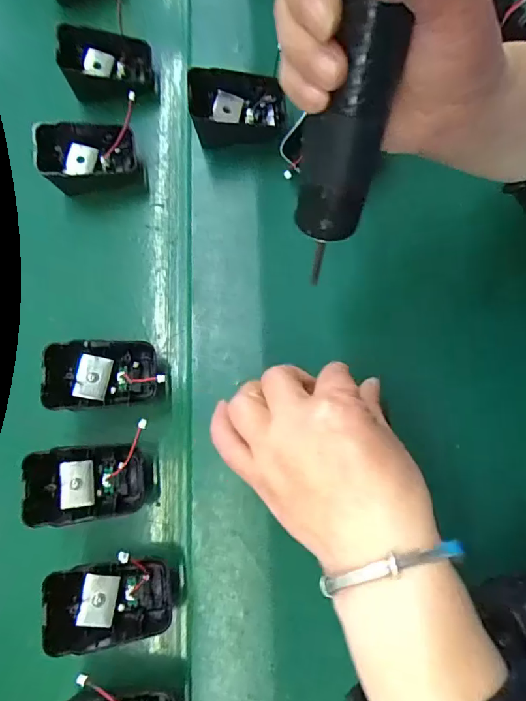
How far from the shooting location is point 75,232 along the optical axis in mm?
362

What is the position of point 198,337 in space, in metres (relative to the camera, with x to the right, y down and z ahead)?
(-0.045, -0.009, 0.316)

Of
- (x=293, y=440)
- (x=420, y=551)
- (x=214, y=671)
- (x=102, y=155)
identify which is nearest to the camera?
(x=420, y=551)

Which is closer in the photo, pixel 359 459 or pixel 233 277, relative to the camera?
pixel 359 459

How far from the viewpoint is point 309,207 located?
0.220 m

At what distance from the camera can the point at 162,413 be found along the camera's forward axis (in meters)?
0.318

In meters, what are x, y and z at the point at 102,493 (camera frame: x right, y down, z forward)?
(-0.103, 0.092, 0.293)

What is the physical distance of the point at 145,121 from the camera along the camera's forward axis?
35.9 centimetres

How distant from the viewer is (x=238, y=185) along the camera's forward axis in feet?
1.095

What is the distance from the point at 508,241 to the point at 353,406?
0.188 metres

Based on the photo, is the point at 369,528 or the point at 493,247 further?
the point at 493,247

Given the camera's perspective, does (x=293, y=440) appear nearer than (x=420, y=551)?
No

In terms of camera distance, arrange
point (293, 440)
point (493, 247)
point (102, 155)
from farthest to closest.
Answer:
1. point (102, 155)
2. point (493, 247)
3. point (293, 440)

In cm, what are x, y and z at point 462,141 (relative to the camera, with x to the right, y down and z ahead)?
(9.1, -9.6, 20.9)

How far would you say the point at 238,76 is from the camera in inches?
12.85

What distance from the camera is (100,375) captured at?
0.303m

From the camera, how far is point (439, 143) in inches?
8.21

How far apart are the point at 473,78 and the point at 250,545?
0.864 feet

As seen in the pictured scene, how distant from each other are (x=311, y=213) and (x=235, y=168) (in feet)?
0.462

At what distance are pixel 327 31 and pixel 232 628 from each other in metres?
0.304

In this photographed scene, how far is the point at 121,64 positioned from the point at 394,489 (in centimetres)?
37.0

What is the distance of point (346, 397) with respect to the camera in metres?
0.211
